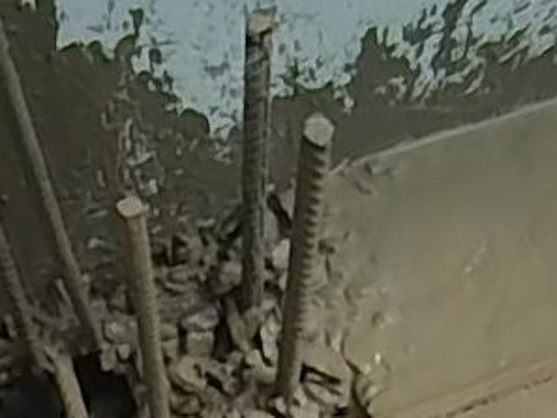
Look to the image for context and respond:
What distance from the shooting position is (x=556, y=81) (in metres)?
0.752

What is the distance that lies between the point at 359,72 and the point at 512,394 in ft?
0.705

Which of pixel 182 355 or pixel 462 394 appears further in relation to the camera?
pixel 182 355

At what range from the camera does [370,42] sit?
642 mm

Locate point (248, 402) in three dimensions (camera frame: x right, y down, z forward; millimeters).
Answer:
(-18, 115, 631)

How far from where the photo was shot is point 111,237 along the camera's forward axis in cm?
69.2

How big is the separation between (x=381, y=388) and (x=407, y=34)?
21.4cm

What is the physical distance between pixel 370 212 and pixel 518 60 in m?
0.142

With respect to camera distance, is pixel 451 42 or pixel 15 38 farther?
pixel 451 42

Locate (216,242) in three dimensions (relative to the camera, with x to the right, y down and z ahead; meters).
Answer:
(-0.042, 0.023, 0.718)

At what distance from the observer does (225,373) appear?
0.651 m

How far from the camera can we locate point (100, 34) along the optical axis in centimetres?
55.0

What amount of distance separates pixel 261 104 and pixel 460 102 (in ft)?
0.832

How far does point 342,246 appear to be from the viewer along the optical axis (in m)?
0.690

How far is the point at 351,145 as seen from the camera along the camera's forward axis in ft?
2.346

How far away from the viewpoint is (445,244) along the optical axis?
2.277ft

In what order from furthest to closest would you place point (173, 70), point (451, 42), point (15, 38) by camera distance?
1. point (451, 42)
2. point (173, 70)
3. point (15, 38)

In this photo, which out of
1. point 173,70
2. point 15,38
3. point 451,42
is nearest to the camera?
point 15,38

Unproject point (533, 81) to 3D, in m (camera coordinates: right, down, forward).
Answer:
(0.177, -0.088, 0.739)

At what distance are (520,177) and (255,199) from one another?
0.237 meters

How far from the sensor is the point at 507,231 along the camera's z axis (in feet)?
2.303

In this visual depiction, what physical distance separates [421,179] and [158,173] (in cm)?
18.6

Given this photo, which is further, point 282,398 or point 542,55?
point 542,55
